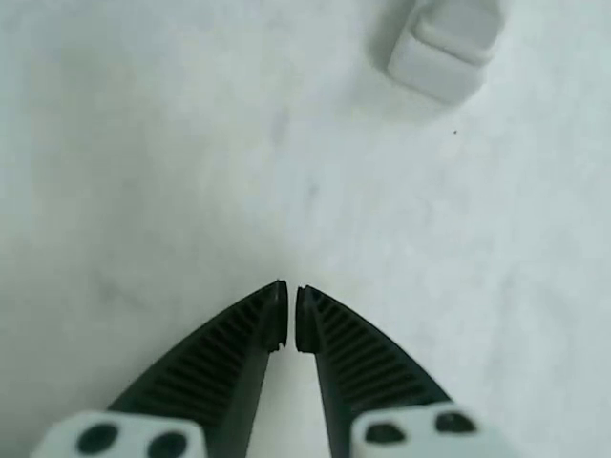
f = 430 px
<question>Estimate how far from the lens the spot at pixel (454, 194) is.
Options: 3.6 inches | 5.5 inches</question>
<answer>5.5 inches</answer>
<question>Depth to the spot at pixel (350, 147), please.
Options: 8.0 inches | 5.5 inches</question>
<answer>5.5 inches</answer>
<question>Checking: how far is the spot at pixel (208, 64) from my camera right now?
Options: 9.2 inches | 5.5 inches | 15.6 inches</question>
<answer>5.5 inches</answer>
<question>How far are the spot at pixel (96, 349) and the spot at pixel (472, 177) from each other?
Options: 1.4 inches | 9.6 inches | 2.7 inches | 5.1 inches</question>
<answer>5.1 inches</answer>
<question>Estimate the distance from the camera to the spot at pixel (96, 349).
Options: 1.8 inches | 1.1 inches | 5.1 inches | 3.0 inches</question>
<answer>5.1 inches</answer>
<question>Measure how far the spot at pixel (540, 25) and the spot at pixel (454, 194) are from each other.
Options: 1.3 inches | 0.3 inches | 0.7 inches | 2.6 inches</question>
<answer>2.6 inches</answer>
<question>Please tell me the depth of the spot at pixel (540, 25) as seen from the camera.
Options: 2.7 inches | 5.8 inches | 12.5 inches</question>
<answer>5.8 inches</answer>
<question>Not the pixel distance, the real one: how far is the spot at pixel (350, 147) from the spot at pixel (208, 64)?
Options: 0.6 inches | 2.1 inches | 1.1 inches</question>
<answer>2.1 inches</answer>
